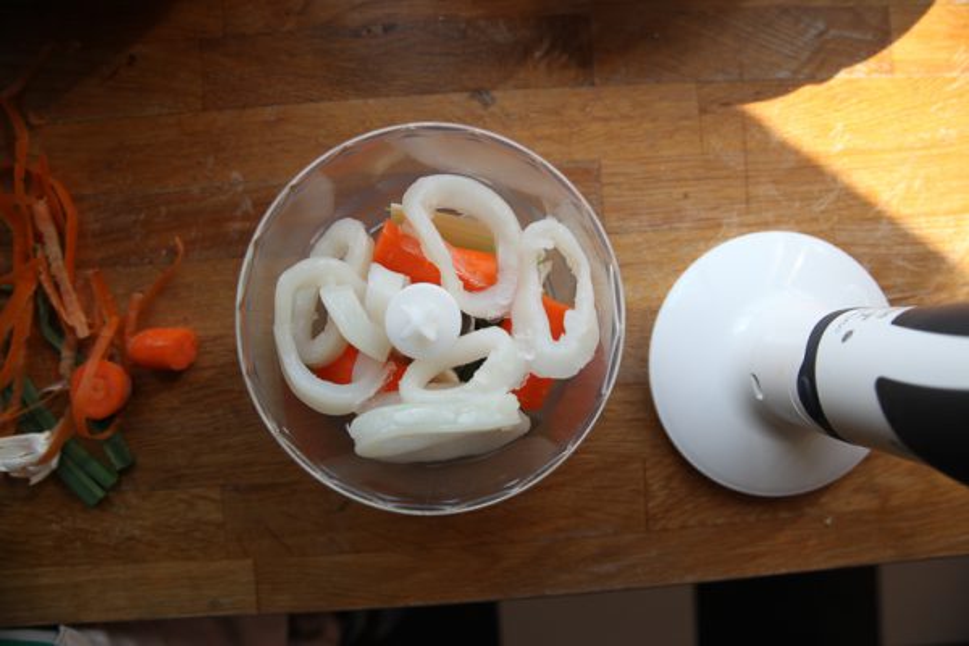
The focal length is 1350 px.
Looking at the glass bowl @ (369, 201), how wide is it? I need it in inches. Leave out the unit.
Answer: 4.6
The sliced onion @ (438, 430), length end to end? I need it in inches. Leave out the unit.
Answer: 1.9
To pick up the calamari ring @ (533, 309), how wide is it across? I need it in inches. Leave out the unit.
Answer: 0.9
